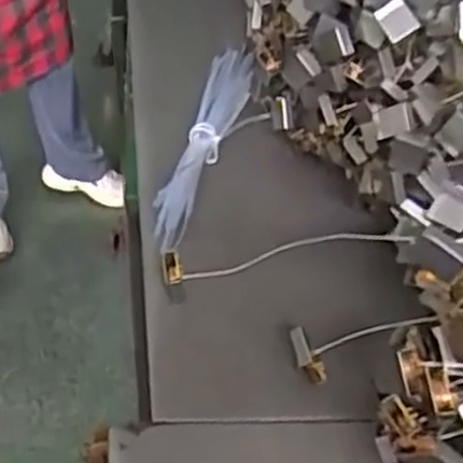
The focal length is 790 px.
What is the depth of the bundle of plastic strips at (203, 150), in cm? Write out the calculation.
Endpoints: (244, 51), (160, 251)
True size ≈ 24.4 cm
Apparent size = √((244 − 160)² + (251 − 51)²) = 217 px
Distance = focal length × true size / apparent size = 790 × 24.4 / 217 = 88.8 cm
